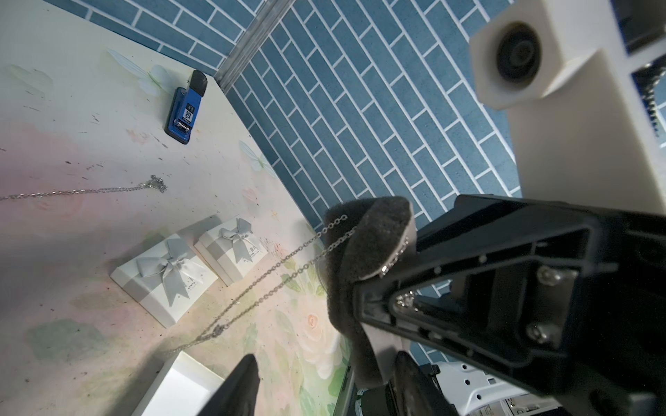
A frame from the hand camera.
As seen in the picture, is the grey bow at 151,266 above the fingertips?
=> Yes
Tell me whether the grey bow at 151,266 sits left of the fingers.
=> Yes
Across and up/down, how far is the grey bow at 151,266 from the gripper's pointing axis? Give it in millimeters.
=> Left: 176 millimeters, down: 55 millimeters
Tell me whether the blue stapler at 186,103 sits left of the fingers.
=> Yes
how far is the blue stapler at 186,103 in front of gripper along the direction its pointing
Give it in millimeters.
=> 365 millimeters
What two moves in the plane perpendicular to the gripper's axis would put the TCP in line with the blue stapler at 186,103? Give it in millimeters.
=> Left: 230 millimeters, up: 80 millimeters
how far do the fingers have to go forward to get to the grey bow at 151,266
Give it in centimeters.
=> 13.0 centimeters
